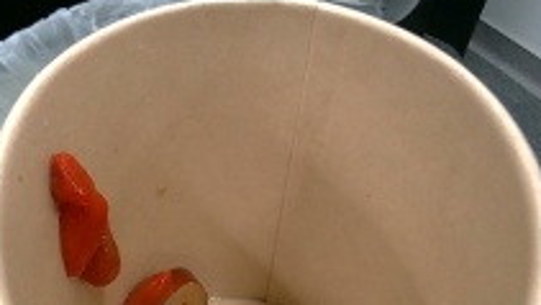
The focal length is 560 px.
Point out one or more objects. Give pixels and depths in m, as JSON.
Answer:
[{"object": "cup", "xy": [401, 152], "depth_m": 0.105}]

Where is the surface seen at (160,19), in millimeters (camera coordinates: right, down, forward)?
(-20, -23, 97)

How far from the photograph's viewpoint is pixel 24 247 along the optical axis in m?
0.075

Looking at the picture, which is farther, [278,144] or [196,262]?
[196,262]

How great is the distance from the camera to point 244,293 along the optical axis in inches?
6.78

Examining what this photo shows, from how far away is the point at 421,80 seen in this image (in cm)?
9.6

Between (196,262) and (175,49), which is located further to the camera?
(196,262)

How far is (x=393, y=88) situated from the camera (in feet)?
0.328

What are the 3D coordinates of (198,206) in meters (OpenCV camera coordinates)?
(-0.019, 0.014, 0.147)

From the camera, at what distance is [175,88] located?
113 millimetres

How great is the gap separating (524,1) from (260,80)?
5.740ft

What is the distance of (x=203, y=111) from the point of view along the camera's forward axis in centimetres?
12.3

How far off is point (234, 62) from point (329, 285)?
0.073 m

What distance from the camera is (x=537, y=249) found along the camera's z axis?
0.239 ft

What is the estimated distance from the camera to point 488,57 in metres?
1.814

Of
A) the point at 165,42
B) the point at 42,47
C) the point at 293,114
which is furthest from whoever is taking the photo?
the point at 42,47

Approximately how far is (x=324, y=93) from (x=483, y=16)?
1.840 m
